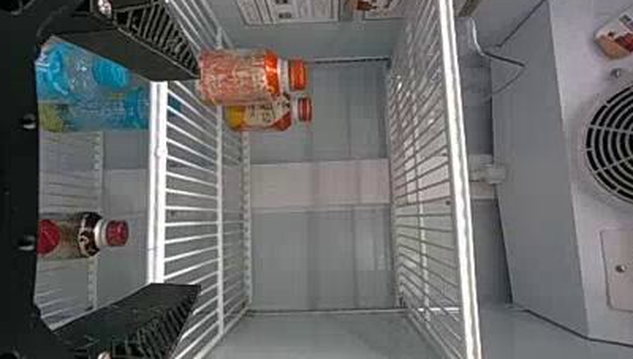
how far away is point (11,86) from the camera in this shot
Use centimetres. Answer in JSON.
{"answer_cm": 8.5}
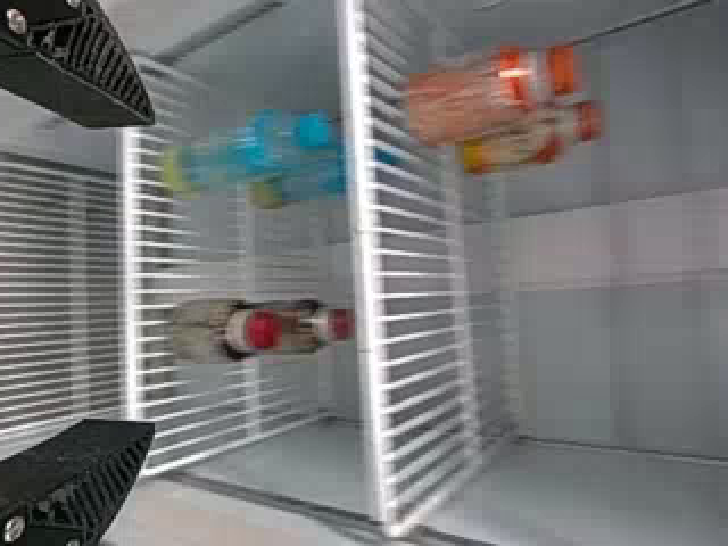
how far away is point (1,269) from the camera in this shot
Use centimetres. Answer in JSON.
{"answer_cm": 77.9}
